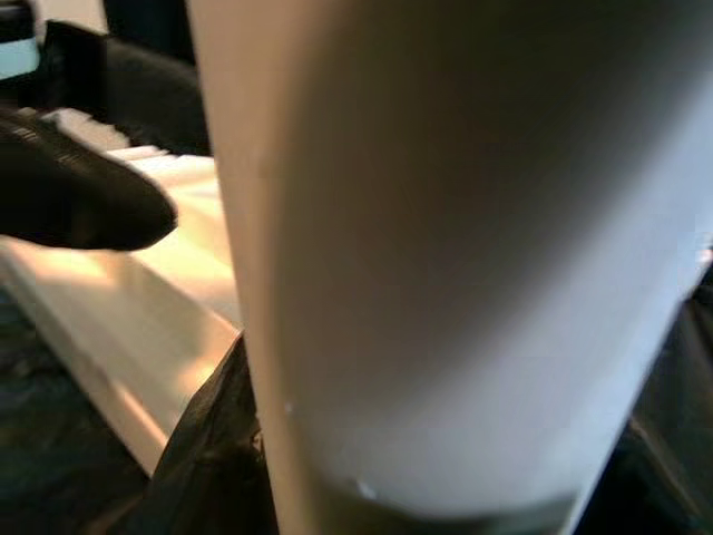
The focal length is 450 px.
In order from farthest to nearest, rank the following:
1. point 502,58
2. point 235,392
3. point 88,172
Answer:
point 88,172 → point 235,392 → point 502,58

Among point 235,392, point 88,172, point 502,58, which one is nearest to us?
point 502,58

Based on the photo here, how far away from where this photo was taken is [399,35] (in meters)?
0.041

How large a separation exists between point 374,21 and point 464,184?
0.056 ft

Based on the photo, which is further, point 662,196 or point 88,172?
point 88,172

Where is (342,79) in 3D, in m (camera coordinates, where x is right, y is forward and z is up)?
(-0.001, 0.044, 0.018)

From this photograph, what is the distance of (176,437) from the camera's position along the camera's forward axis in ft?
0.206

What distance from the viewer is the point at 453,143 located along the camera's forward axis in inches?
1.69

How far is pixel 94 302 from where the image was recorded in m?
0.205

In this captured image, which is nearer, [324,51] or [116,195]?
[324,51]

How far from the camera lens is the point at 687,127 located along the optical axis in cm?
4.3

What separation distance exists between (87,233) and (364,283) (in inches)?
2.95

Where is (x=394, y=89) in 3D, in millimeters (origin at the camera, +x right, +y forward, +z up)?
(4, 42, 16)

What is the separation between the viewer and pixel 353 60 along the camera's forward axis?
0.140 feet

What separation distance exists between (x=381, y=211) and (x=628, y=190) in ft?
0.084

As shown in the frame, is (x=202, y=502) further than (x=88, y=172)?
No

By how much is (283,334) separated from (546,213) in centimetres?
3.4

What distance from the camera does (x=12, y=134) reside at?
0.088 m

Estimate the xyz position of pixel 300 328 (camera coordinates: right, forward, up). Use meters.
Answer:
(-0.007, 0.055, -0.008)

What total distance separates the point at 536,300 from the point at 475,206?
14 mm

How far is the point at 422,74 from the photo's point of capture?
0.136 feet

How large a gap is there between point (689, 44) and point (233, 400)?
67 millimetres

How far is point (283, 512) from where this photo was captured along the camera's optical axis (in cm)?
6.2
